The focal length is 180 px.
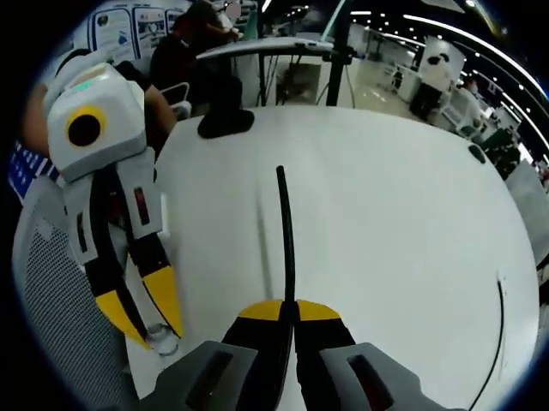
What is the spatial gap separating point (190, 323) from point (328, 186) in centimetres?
21.5

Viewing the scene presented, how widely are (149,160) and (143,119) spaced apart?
0.104 feet

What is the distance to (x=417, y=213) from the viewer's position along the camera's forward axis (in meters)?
0.20

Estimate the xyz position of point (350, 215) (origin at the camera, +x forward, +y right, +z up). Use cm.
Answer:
(19.6, 7.6, -0.3)

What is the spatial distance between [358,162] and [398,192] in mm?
74

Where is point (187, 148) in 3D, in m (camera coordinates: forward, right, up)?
(0.256, -0.157, 0.107)

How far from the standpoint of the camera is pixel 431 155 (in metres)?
0.29

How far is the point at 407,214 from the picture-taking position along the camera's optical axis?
0.20m

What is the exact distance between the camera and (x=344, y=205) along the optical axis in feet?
0.66

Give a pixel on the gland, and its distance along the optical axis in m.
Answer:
[163, 342], 0.070 m

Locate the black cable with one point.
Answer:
(285, 231)

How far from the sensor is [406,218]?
0.642 ft

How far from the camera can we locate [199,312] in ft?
0.44

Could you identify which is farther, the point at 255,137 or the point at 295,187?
the point at 255,137

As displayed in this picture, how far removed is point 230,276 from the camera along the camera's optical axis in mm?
155

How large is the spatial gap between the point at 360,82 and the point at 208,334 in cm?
416.3

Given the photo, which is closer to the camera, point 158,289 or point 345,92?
point 158,289

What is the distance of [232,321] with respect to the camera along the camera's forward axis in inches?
5.24

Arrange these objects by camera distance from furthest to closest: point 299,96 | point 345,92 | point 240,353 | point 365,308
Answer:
point 299,96
point 345,92
point 365,308
point 240,353
